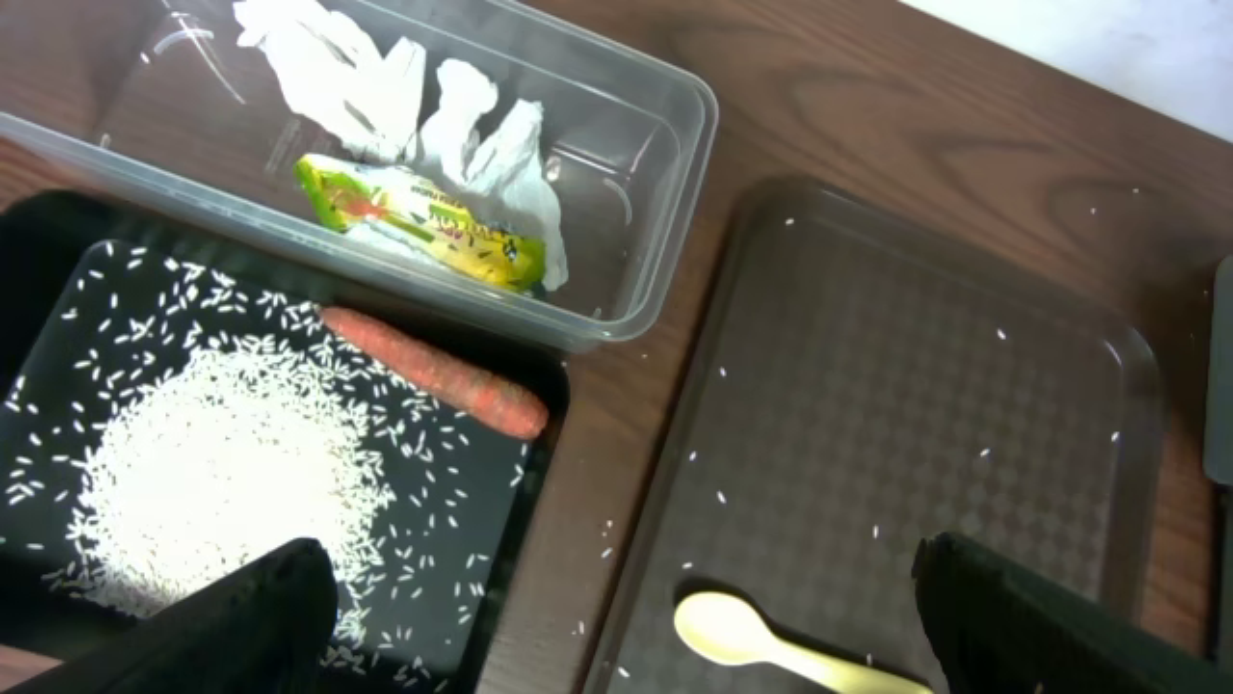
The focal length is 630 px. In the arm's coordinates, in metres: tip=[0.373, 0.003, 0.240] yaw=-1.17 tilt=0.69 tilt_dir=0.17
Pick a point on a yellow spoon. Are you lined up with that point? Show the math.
Yellow spoon: at (721, 627)
Going straight down, the gripper lands at: (530, 508)
Error right in the image ≈ 0.101 m
Error up in the image ≈ -0.060 m
Image right, in the arm's axes = (cos(yaw), sin(yaw)) = (cos(-1.17), sin(-1.17)) = (0.390, -0.921)
Image up, in the arm's axes = (-sin(yaw), cos(yaw)) = (0.921, 0.390)
Move = error right × image right + error up × image up = 0.101 × (0.390, -0.921) + (-0.060) × (0.921, 0.390) = (-0.016, -0.116) m
Goal = tip + move = (0.373, 0.003) + (-0.016, -0.116) = (0.357, -0.113) m
Length of the move = √((-0.016)² + (-0.116)²) = 0.117 m
Lined up (within 0.02 m)? 0.117 ≥ 0.02, so no
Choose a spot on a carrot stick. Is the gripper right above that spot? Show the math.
Carrot stick: at (465, 384)
Going straight down, the gripper lands at: (530, 508)
Error right in the image ≈ -0.036 m
Error up in the image ≈ 0.061 m
Image right, in the arm's axes = (cos(yaw), sin(yaw)) = (cos(-1.17), sin(-1.17)) = (0.390, -0.921)
Image up, in the arm's axes = (-sin(yaw), cos(yaw)) = (0.921, 0.390)
Move = error right × image right + error up × image up = -0.036 × (0.390, -0.921) + 0.061 × (0.921, 0.390) = (0.042, 0.057) m
Goal = tip + move = (0.373, 0.003) + (0.042, 0.057) = (0.415, 0.060) m
Length of the move = √(0.042² + 0.057²) = 0.071 m
Lined up (within 0.02 m)? 0.071 ≥ 0.02, so no
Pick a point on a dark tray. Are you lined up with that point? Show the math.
Dark tray: at (921, 398)
Going straight down, the gripper lands at: (530, 508)
Error right in the image ≈ 0.235 m
Error up in the image ≈ 0.065 m
Image right, in the arm's axes = (cos(yaw), sin(yaw)) = (cos(-1.17), sin(-1.17)) = (0.390, -0.921)
Image up, in the arm's axes = (-sin(yaw), cos(yaw)) = (0.921, 0.390)
Move = error right × image right + error up × image up = 0.235 × (0.390, -0.921) + 0.065 × (0.921, 0.390) = (0.152, -0.191) m
Goal = tip + move = (0.373, 0.003) + (0.152, -0.191) = (0.525, -0.188) m
Length of the move = √(0.152² + (-0.191)²) = 0.244 m
Lined up (within 0.02 m)? 0.244 ≥ 0.02, so no
